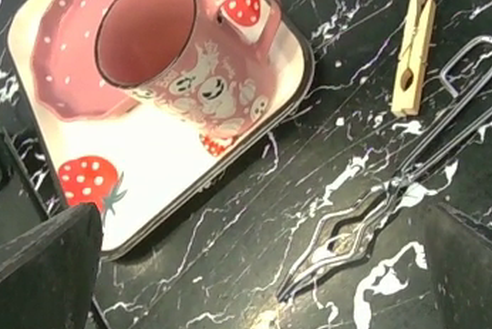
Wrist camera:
**Question:** Left or right: which direction should I push the wooden clamp to close its gap with the photo's centre line?
**Answer:** Left

**Question:** Is the wooden clamp more or less of a hazard to an arm working on the right side of the view than to one on the left?
**Answer:** More

**Question:** From the camera's view, which way should the gripper move to get away from the cup: left or right?
**Answer:** Right

